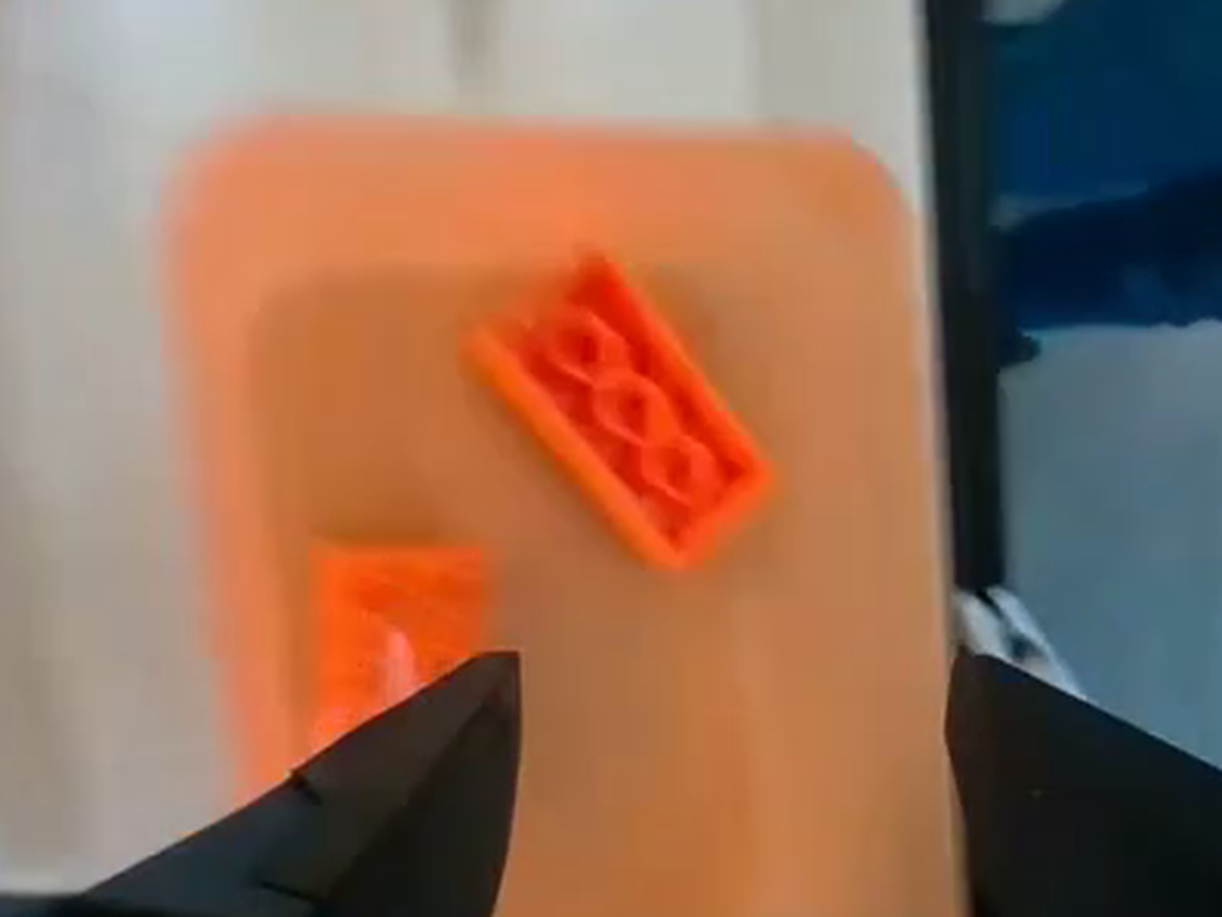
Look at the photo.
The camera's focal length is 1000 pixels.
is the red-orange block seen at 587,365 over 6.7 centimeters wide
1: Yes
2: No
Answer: 2: No
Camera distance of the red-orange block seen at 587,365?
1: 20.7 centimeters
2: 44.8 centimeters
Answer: 1: 20.7 centimeters
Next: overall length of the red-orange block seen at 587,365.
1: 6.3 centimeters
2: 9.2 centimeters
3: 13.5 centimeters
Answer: 1: 6.3 centimeters
